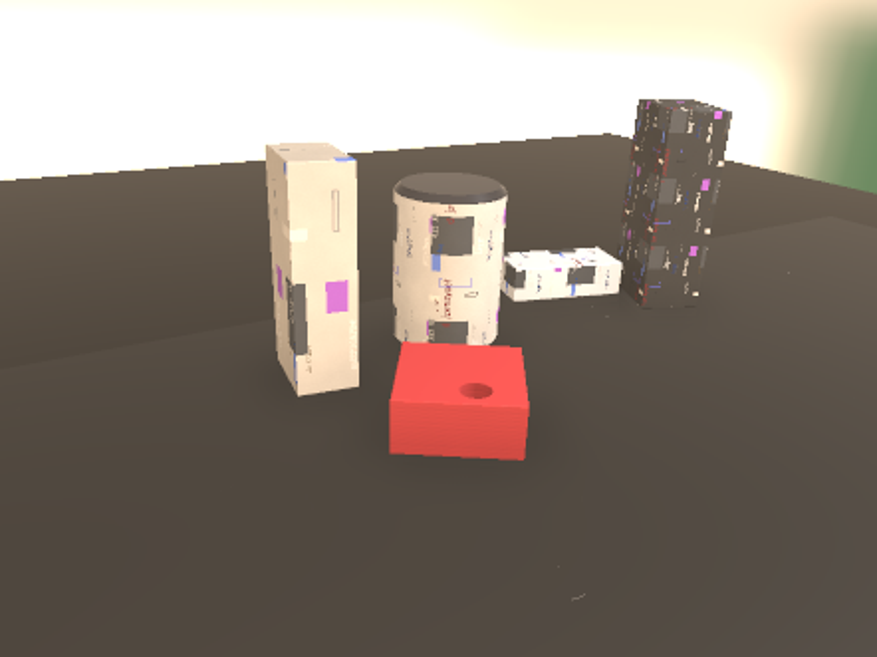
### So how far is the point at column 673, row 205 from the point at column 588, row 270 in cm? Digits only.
8.4

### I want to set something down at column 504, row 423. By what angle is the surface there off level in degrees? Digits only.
90

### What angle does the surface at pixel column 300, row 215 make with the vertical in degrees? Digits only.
1

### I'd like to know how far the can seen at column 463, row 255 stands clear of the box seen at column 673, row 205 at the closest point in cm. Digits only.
13.4

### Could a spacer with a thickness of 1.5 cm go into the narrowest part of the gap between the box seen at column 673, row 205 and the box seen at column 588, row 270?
no

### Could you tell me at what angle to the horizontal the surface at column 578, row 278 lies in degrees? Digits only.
90

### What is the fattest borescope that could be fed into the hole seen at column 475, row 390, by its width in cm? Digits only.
1.8

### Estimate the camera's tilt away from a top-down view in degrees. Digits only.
67

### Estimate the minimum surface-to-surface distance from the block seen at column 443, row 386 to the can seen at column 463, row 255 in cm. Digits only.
4.6

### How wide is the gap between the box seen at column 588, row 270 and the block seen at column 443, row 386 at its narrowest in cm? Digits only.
15.8

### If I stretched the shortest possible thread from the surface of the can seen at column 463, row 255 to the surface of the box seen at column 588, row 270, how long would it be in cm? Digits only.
5.5

